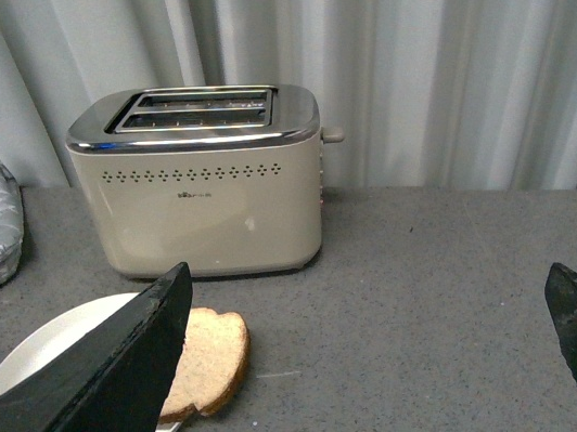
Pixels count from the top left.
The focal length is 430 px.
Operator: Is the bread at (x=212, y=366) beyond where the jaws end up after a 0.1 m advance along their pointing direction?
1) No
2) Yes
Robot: 2
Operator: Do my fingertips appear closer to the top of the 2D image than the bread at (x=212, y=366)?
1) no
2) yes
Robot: 2
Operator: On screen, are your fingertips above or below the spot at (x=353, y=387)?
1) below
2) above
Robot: 2
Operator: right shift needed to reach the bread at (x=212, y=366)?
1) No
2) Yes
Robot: 1
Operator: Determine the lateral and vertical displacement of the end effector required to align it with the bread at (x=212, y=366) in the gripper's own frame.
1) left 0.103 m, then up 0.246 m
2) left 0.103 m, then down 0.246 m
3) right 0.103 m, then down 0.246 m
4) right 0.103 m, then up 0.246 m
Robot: 2
